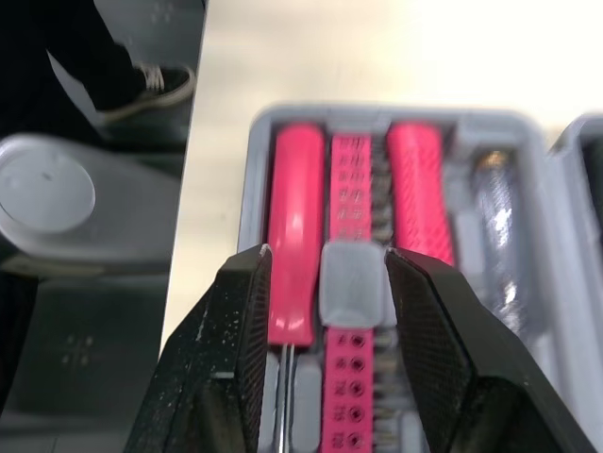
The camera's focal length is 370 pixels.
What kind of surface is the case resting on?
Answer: A pale, light-coloured tabletop.
is pixel <166, 88> more distant from the lens than the grey clip at <351, 284>
(yes/no)
Answer: yes
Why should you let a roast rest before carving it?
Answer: Resting helps the meat hold on to its juices when it is cut.
Please identify which of pixel <571, 354> and pixel <424, 264> is nearest the camera.
Answer: pixel <424, 264>
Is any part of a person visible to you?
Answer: Yes, a person's lower leg and shoe are visible at the upper left.
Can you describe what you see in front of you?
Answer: I see an open grey case holding a tool set with bright pink handles and pink strips of small metal bits, resting on a pale surface. My two black gripper fingers reach in over the case. On the left, part of a person's leg and a dark shoe are visible near the floor.
Who's farther from the camera here, pixel <423, 126> or pixel <147, 237>?
Answer: pixel <147, 237>
How far are pixel <571, 354> and the grey clip at <351, 284> from each other, in cm?
Answer: roughly 7.5 centimetres
